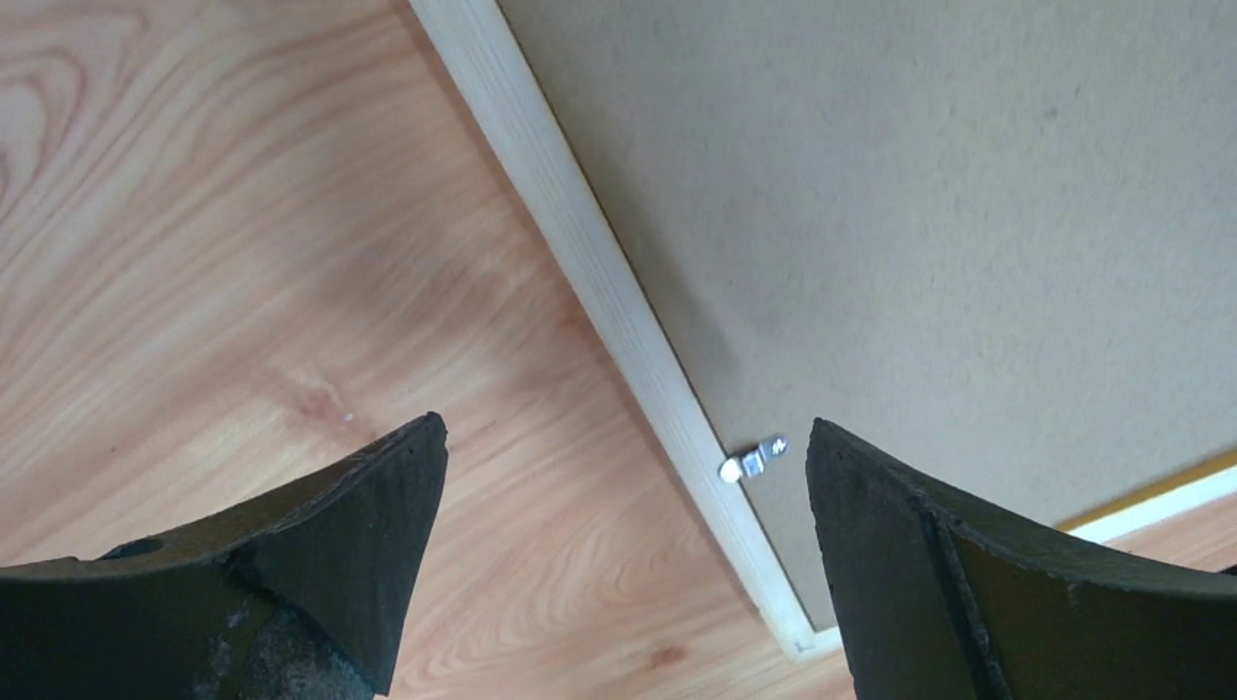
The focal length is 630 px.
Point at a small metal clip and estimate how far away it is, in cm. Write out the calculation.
Position in the image: (744, 465)
Edges: (721, 477), (787, 443)
Size in the image = √((787 − 721)² + (477 − 443)²) = 74 px
True size ≈ 2.5 cm
Depth = focal length × true size ÷ size in the image = 630 × 2.5 ÷ 74 = 21.3 cm
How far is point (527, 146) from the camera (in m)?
0.153
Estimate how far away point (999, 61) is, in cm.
15.7
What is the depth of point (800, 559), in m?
0.240
